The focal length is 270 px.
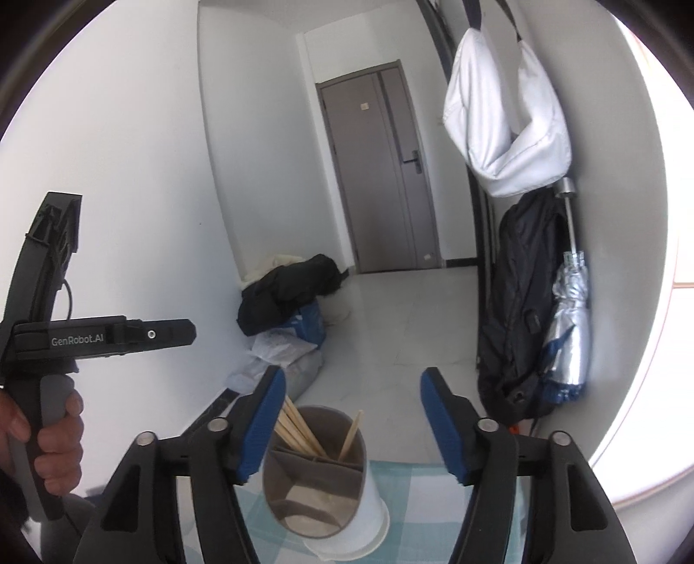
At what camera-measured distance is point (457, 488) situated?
271 mm

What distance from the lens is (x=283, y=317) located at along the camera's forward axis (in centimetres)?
122.5

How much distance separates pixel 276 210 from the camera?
163.9 cm

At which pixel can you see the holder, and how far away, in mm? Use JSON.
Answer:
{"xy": [317, 477], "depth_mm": 224}

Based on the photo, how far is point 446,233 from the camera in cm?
226.4

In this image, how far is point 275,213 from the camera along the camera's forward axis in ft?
5.30

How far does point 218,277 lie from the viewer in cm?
117.2

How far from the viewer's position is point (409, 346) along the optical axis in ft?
4.47

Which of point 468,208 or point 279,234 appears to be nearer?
point 279,234

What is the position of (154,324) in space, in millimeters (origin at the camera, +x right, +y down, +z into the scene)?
(-125, 15, 132)

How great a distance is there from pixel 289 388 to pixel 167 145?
1.23 meters

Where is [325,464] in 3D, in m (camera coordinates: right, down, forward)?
(-0.026, 0.148, 0.210)

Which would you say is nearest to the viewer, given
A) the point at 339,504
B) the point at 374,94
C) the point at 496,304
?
the point at 339,504

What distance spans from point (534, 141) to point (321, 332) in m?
1.41

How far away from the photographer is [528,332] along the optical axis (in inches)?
14.39

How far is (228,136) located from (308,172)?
904 mm

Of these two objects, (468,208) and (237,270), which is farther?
(468,208)

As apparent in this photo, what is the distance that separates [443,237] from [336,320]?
50.26 inches
